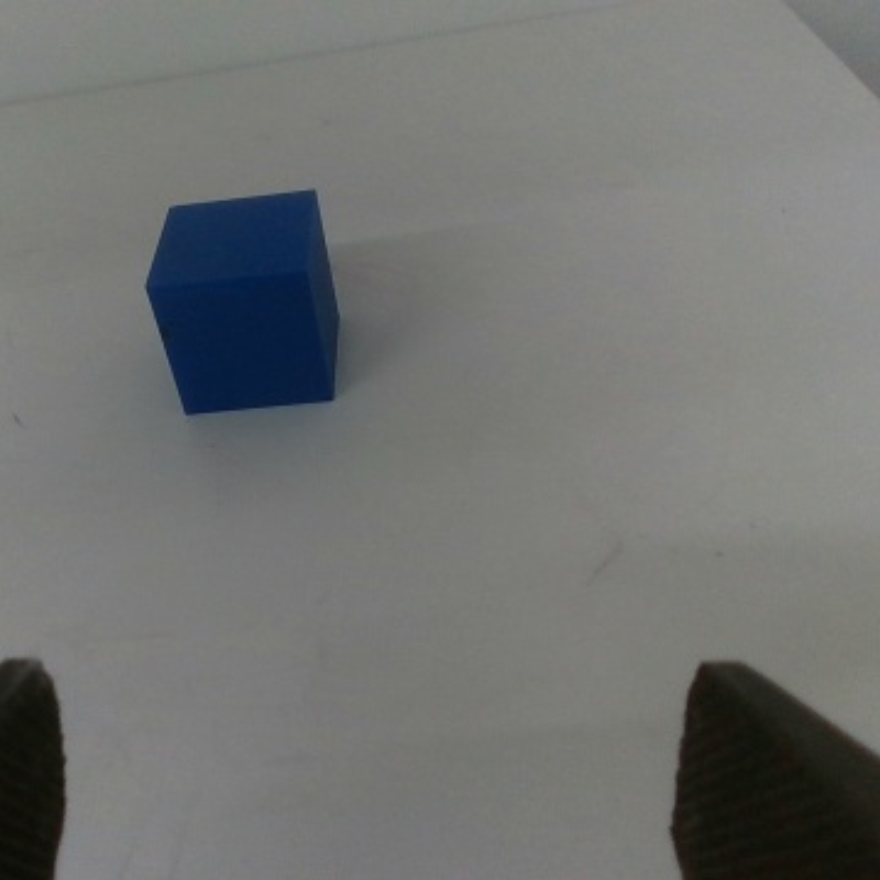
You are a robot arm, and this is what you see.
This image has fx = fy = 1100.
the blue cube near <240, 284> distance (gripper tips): 9.0 inches.
